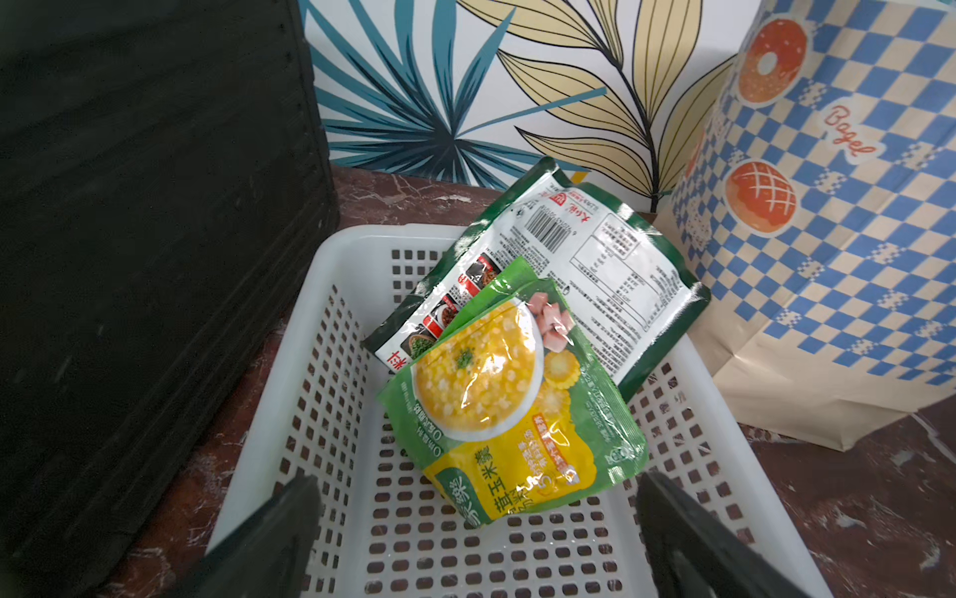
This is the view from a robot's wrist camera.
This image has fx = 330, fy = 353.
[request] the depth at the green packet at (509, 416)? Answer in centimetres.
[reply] 21.7 centimetres.
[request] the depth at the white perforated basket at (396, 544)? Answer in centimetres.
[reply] 22.5 centimetres.
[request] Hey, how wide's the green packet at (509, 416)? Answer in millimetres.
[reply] 142 millimetres.
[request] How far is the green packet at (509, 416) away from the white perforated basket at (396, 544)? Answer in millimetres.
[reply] 113 millimetres.
